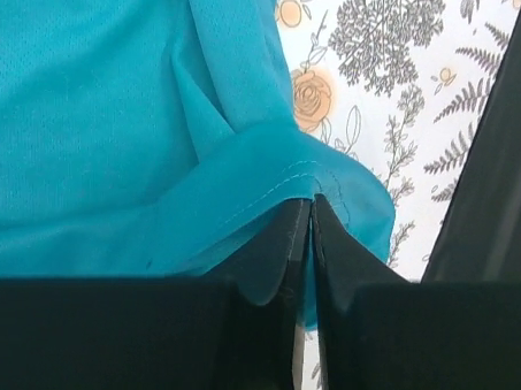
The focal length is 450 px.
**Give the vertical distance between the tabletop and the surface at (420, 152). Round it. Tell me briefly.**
Its height is 0.00 m.

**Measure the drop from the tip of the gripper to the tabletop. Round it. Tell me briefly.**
The tips are 0.07 m up.

